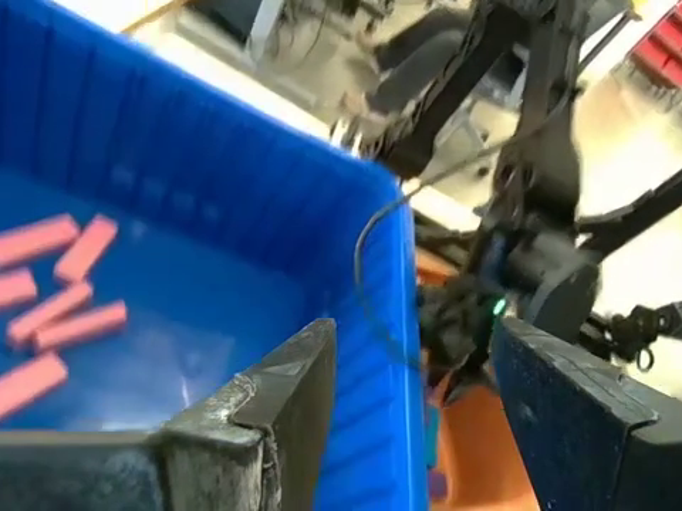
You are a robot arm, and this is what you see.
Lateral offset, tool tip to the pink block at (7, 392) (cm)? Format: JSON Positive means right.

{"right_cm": -30.4}

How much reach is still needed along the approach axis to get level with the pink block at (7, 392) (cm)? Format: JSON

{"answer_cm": 20.5}

